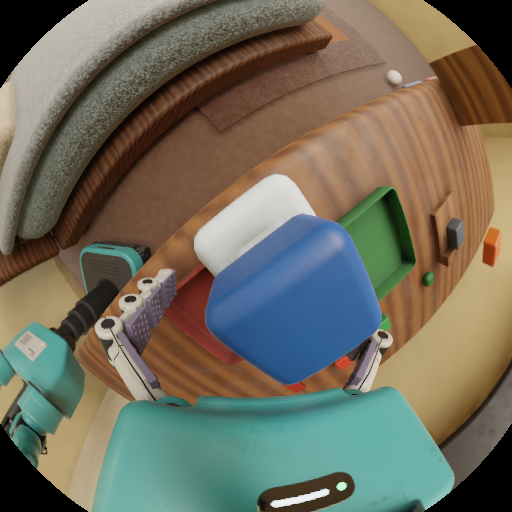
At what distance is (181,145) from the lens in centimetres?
87.1

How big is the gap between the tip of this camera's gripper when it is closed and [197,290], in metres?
0.104

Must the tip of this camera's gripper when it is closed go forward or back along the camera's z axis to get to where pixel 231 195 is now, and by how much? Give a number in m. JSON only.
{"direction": "forward", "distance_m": 0.055}

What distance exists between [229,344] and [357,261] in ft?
0.097

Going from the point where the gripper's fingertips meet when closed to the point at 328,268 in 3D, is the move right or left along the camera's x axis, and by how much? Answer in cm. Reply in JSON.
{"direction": "right", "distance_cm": 2.0}

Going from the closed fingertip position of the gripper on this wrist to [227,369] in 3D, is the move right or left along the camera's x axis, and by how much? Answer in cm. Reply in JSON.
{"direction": "left", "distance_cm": 4.3}

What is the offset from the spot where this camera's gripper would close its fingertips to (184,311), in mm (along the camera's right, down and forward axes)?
(-91, 49, 85)

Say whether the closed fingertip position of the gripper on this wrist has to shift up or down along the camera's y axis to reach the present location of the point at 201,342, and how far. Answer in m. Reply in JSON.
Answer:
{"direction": "down", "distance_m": 0.090}

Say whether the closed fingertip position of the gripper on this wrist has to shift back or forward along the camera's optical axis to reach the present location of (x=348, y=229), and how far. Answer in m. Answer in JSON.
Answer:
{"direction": "forward", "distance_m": 0.069}

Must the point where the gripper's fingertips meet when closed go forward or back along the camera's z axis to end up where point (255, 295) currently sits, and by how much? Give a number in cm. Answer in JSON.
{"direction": "back", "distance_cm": 11.6}

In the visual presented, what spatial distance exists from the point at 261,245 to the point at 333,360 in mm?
35

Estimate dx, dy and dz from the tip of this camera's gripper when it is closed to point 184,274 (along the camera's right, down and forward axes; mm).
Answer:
(-83, -4, 72)

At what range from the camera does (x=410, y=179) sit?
202 mm

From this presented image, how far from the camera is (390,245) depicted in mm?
230

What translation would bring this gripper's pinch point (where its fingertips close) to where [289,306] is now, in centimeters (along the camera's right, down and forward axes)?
(1.3, -1.8, -11.6)

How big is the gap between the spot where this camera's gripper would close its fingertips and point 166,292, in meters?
0.063

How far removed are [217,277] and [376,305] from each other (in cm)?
4.0

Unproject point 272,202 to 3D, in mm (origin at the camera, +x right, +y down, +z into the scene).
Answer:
(7, -23, 76)

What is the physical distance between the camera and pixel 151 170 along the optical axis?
895 millimetres

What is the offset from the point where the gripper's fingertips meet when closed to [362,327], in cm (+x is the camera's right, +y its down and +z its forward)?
(3.2, -1.0, -11.1)
